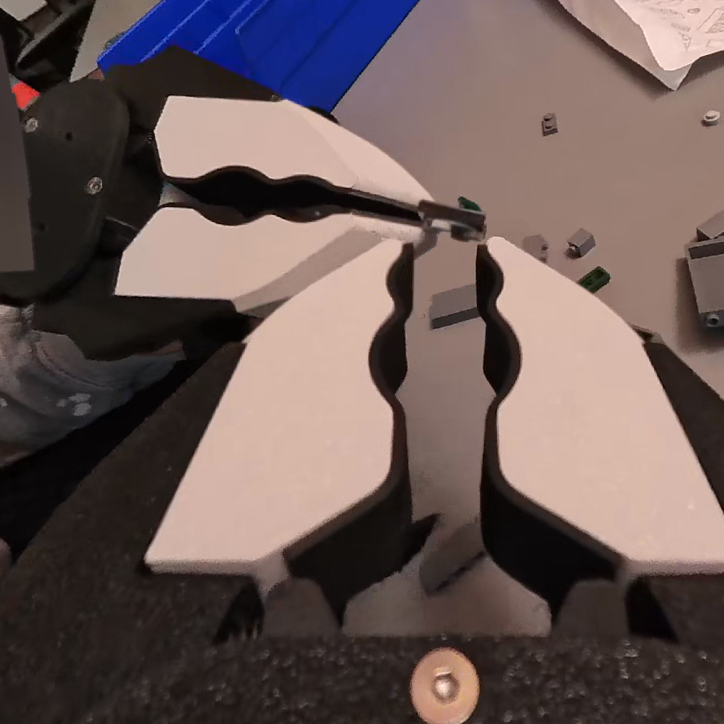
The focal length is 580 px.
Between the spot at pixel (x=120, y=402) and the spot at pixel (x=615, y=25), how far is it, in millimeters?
about 370 mm
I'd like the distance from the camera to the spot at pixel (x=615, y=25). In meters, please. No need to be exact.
about 0.31 m
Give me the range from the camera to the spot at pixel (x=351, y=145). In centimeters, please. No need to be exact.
about 15 cm
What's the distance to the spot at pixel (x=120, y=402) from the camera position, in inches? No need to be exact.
about 14 in
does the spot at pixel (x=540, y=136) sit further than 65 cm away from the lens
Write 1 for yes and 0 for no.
0
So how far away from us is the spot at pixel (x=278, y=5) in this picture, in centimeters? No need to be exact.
about 40 cm
